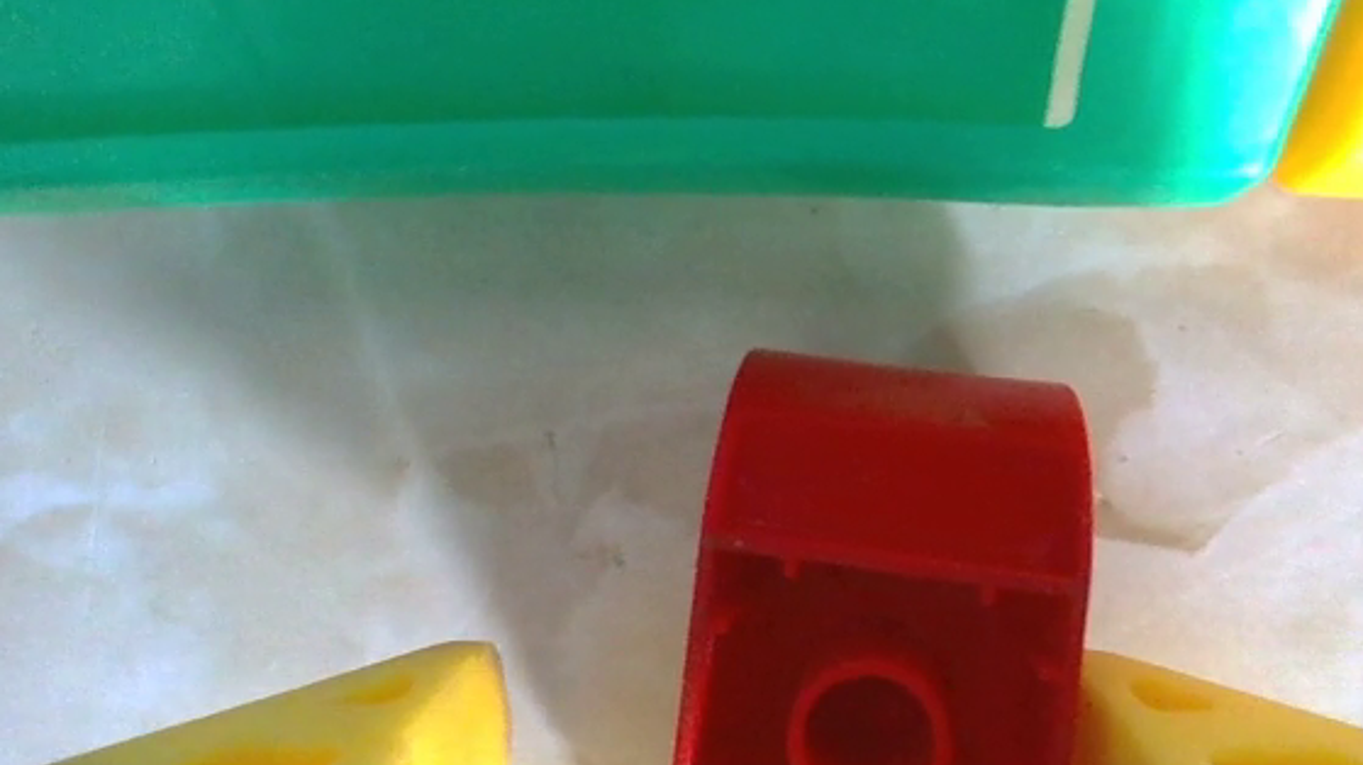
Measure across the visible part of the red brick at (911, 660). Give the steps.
Real span ≈ 3.1 cm
Opposite edges: (689, 634), (1079, 680)
Apparent span = sqrt((1079 - 689)^2 + (680 - 634)^2) = 393 px
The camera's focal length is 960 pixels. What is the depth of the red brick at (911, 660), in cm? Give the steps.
Distance from the camera = focal length * real span / apparent span = 960 * 3.1 / 393 = 7.6 cm
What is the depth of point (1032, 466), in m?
0.07
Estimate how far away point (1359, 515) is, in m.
0.10
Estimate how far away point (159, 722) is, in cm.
10.9
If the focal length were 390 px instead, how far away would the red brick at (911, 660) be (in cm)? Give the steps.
Distance from the camera = focal length * real span / apparent span = 390 * 3.1 / 393 = 3.1 cm
